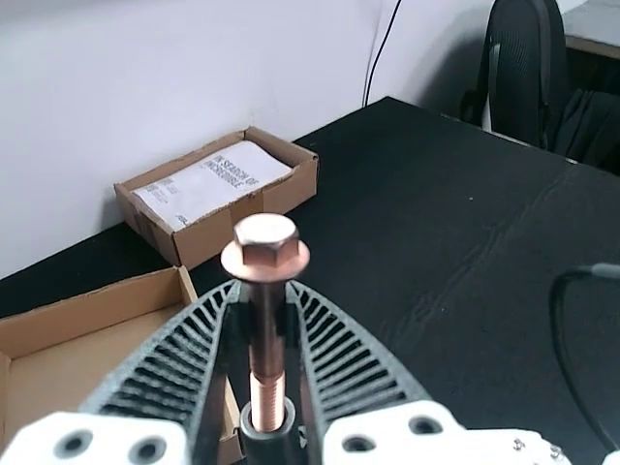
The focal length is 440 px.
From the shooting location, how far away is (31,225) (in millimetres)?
474

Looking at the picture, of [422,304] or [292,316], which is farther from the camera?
[422,304]

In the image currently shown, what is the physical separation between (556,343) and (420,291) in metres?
0.120

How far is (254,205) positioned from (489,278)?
0.828ft

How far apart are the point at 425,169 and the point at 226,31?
0.313 metres

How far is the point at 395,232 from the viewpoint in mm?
485

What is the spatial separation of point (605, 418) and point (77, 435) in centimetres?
38.6

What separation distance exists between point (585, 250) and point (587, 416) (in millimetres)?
215

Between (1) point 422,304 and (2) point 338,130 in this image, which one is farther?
(2) point 338,130

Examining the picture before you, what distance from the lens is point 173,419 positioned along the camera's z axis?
0.272 feet

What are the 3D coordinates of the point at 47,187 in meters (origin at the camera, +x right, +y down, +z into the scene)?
(-0.269, -0.040, 0.470)

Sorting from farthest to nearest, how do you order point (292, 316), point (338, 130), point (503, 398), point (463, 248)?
point (338, 130), point (463, 248), point (503, 398), point (292, 316)

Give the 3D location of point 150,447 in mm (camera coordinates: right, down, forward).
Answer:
(-24, 36, 72)

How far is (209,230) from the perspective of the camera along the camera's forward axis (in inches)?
17.57

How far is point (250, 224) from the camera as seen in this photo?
0.120 m

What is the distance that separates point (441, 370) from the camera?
35.0 centimetres

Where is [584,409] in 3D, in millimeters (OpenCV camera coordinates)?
(217, 141, 337)

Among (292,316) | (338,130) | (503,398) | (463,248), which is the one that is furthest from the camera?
(338,130)

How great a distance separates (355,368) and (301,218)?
0.409 meters

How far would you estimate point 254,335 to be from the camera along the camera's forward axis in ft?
0.417

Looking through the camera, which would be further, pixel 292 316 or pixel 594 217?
pixel 594 217

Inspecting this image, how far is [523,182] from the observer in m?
0.596

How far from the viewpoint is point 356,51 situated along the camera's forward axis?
28.22 inches
